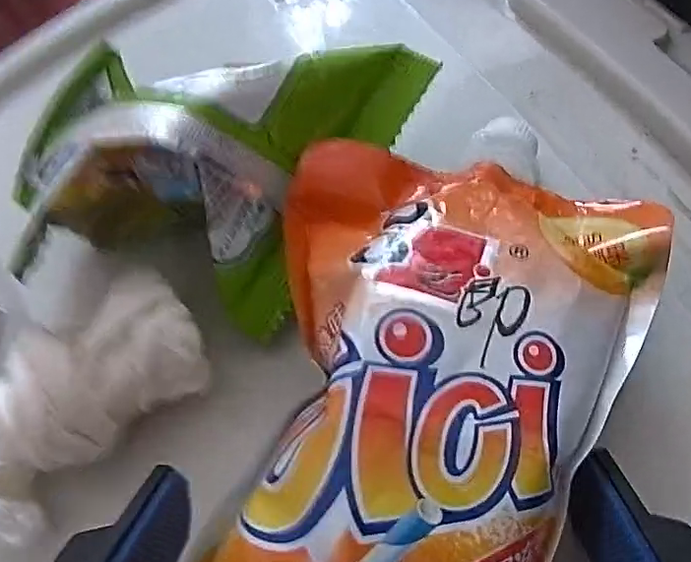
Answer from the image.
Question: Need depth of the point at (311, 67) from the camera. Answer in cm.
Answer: 13.6 cm

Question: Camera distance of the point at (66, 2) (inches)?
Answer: 45.9 in

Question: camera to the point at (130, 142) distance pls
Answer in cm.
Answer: 12.7 cm

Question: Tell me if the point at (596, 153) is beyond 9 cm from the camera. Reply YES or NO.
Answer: YES

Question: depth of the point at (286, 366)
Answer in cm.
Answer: 14.9 cm

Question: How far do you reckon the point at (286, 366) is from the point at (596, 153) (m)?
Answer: 0.103 m

